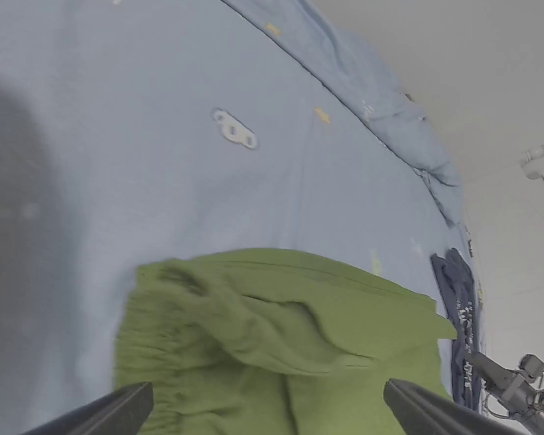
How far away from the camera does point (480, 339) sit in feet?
2.354

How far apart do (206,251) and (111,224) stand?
65mm

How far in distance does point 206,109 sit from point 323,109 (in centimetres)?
23.5

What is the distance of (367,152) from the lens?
0.460 metres

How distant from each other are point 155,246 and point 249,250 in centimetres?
6.4

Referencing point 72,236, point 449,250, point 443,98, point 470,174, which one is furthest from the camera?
point 443,98

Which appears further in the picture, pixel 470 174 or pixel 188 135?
pixel 470 174

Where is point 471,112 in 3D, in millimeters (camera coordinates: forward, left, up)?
(1357, -1271, 730)

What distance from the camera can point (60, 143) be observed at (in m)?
0.131

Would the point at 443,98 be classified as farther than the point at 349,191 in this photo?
Yes

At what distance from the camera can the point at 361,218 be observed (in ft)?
1.121

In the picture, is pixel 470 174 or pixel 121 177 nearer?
pixel 121 177

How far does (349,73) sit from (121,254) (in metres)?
0.533

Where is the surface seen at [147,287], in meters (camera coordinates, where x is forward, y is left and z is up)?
(0.125, 0.068, -0.036)

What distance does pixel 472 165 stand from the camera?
3.896ft

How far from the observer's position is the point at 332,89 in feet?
1.527

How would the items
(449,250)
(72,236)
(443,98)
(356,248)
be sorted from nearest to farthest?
(72,236), (356,248), (449,250), (443,98)

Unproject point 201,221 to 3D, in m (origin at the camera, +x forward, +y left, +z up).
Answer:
(0.178, 0.050, -0.002)

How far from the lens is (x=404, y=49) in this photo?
3.955ft

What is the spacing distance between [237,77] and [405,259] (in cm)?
37.5

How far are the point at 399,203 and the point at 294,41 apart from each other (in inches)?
14.27

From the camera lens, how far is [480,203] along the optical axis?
1.048 metres

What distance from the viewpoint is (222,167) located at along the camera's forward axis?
8.32 inches
